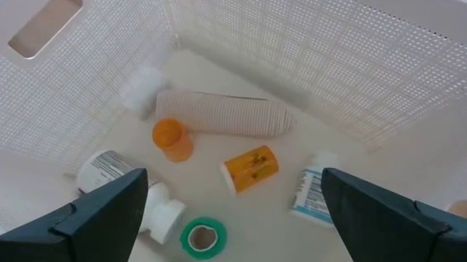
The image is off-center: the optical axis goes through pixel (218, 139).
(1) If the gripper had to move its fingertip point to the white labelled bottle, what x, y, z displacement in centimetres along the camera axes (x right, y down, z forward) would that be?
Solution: (-13.7, 1.6, 19.9)
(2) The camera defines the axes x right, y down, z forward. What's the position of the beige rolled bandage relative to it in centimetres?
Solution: (1.1, -3.4, 37.0)
